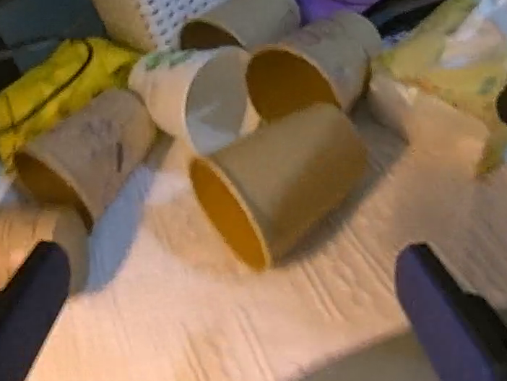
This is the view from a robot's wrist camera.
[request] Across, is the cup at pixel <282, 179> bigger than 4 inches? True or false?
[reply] false
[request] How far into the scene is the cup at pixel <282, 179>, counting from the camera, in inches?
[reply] about 8 inches
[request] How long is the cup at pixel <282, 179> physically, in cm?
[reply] about 9 centimeters
